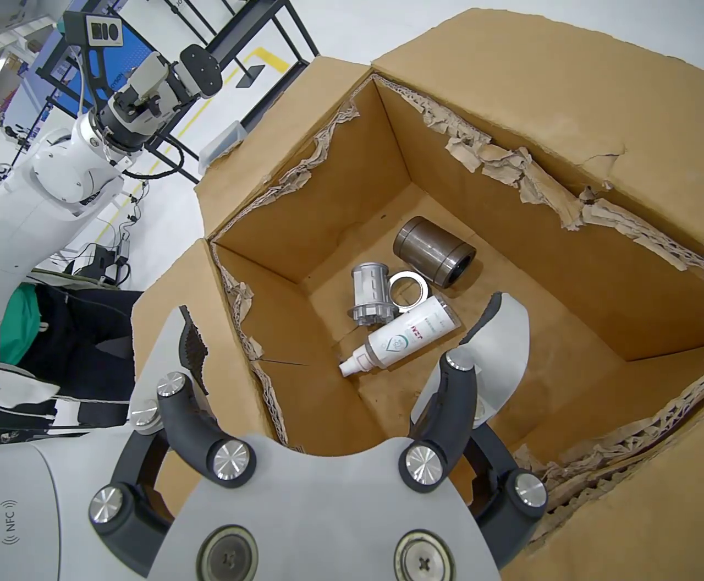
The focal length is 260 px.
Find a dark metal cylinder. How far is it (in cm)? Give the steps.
Position in the image: (434, 251)
Edges: (419, 273), (445, 230)
Apparent size = √((445 - 419)² + (273 - 230)²) = 50 px
True size ≈ 5.3 cm
Depth = focal length · true size / apparent size = 260 · 5.3 / 50 = 27.6 cm
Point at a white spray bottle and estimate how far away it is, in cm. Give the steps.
Position in the image: (410, 335)
Edges: (340, 370), (448, 308)
Apparent size = √((448 - 340)² + (370 - 308)²) = 125 px
True size ≈ 13.9 cm
Depth = focal length · true size / apparent size = 260 · 13.9 / 125 = 28.9 cm
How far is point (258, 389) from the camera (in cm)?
18.7
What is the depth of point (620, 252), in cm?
13.8
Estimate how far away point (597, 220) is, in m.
0.120
